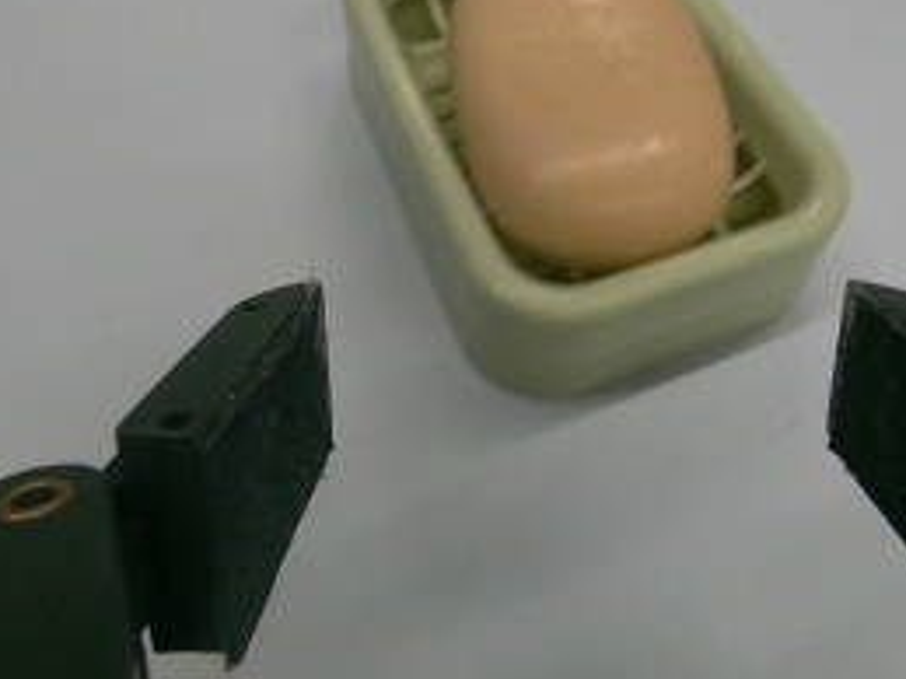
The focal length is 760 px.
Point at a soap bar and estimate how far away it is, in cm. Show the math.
Location: (596, 124)
Edge pixels: (461, 118), (717, 84)
Size in pixels = sqrt((717 - 461)^2 + (118 - 84)^2) = 258 px
True size ≈ 5.4 cm
Depth = focal length * true size / size in pixels = 760 * 5.4 / 258 = 15.9 cm
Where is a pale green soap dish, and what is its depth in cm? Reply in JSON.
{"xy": [564, 330], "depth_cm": 14.2}
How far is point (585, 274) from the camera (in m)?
0.154
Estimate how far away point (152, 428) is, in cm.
6.7
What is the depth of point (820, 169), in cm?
15.7
